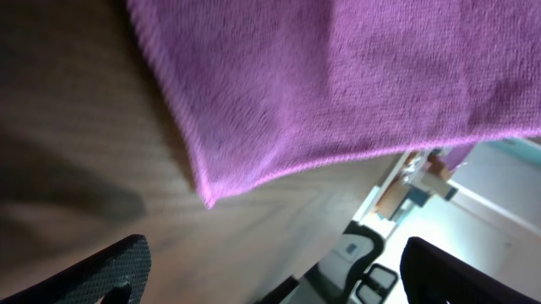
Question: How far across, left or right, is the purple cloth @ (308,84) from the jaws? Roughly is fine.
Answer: right by 2 cm

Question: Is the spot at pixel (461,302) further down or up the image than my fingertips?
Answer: down

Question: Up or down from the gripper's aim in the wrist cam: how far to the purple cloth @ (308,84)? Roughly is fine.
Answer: up by 4 cm

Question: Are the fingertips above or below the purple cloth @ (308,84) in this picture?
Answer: below

